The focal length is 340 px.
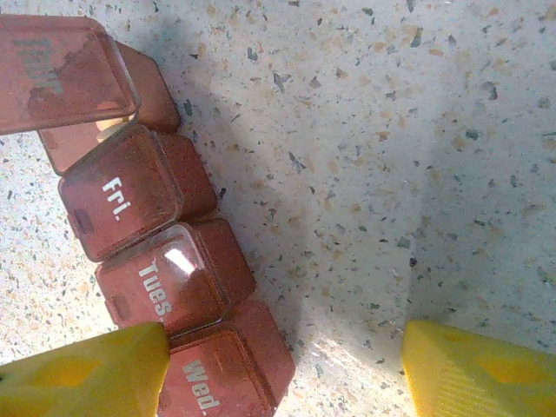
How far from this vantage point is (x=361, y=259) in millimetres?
95

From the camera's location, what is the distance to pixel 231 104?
0.340 ft

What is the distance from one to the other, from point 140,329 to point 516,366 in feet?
0.28

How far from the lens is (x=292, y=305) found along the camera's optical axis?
0.343 feet

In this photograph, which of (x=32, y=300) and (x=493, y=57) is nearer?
(x=493, y=57)

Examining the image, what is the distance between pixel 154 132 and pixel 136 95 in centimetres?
1.1

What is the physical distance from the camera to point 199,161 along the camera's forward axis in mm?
106

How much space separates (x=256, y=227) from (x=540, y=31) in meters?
0.09

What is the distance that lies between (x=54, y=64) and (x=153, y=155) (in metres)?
0.03

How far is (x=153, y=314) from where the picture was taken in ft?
0.31

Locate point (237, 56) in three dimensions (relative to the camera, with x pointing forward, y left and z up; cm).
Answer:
(10.1, 1.2, 4.6)

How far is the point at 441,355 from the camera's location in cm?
7.3

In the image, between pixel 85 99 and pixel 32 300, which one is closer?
pixel 85 99

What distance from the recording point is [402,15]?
3.33 inches

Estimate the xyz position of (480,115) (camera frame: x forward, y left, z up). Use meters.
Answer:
(0.081, -0.049, 0.023)

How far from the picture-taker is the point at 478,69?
80 mm

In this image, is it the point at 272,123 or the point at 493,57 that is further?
the point at 272,123

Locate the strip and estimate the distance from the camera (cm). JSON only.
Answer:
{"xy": [165, 261], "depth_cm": 9.1}
